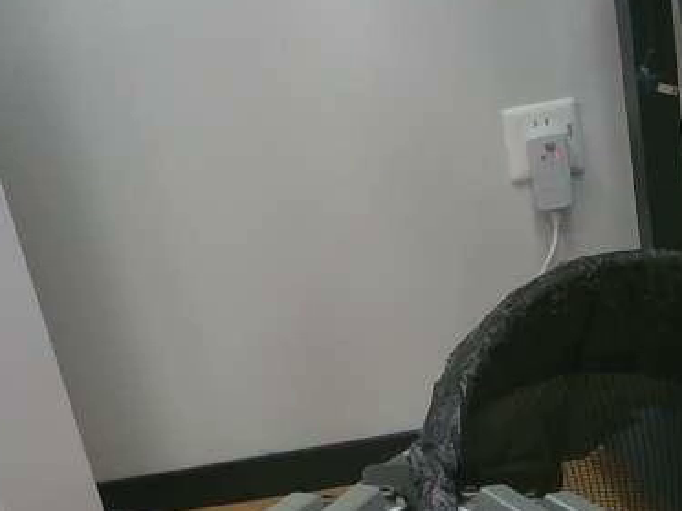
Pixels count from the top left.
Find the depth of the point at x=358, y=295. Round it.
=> 35 inches.
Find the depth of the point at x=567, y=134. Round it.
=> 32 inches.
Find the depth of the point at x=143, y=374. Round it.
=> 36 inches.
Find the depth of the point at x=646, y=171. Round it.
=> 27 inches.
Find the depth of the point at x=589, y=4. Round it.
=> 32 inches.
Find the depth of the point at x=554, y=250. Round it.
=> 33 inches.
